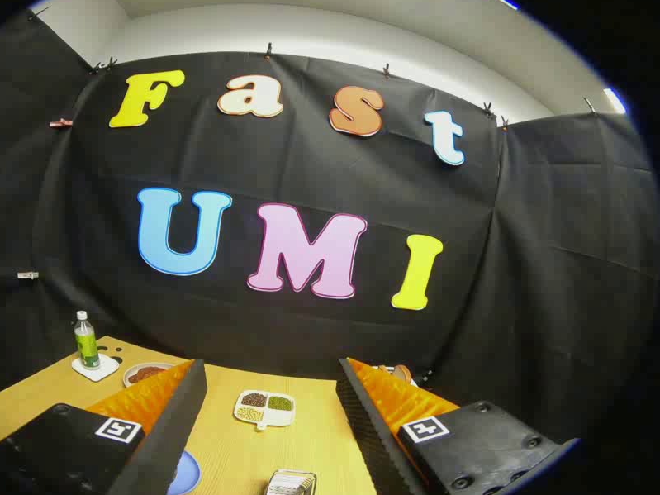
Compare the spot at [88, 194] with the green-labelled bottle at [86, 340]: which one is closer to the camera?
The green-labelled bottle at [86, 340].
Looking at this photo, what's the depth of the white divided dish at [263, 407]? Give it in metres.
0.591 m.
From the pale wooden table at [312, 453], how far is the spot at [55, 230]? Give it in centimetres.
124.6 cm.
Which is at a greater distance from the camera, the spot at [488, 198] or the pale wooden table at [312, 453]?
The spot at [488, 198].
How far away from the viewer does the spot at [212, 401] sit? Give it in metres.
0.584 m.
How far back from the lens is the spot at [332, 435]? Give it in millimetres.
514 mm.
